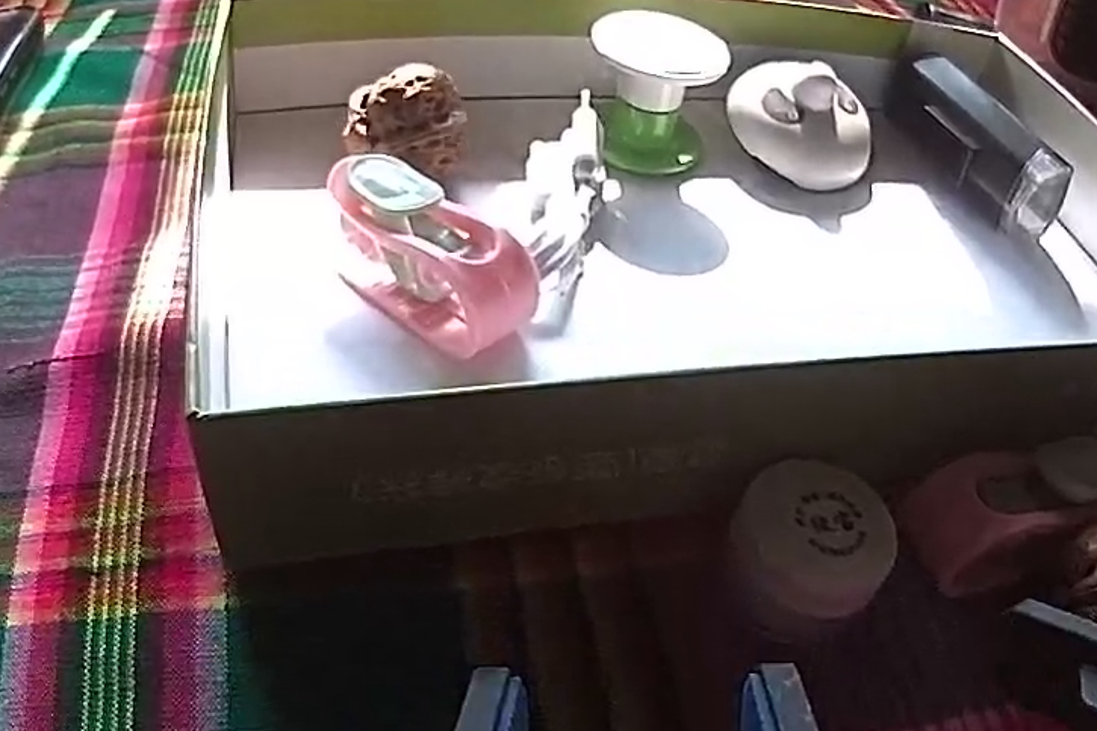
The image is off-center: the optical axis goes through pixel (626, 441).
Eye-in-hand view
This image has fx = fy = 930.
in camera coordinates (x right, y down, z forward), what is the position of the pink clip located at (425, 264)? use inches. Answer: (-1.5, -1.4, 6.5)
